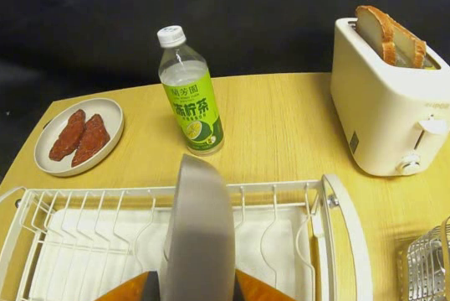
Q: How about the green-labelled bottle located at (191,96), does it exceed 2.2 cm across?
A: Yep
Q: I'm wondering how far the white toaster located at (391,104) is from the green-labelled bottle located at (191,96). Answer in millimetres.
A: About 221 mm.
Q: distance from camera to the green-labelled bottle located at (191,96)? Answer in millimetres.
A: About 307 mm from the camera.
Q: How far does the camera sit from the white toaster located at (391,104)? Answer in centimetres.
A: About 21.6 cm.
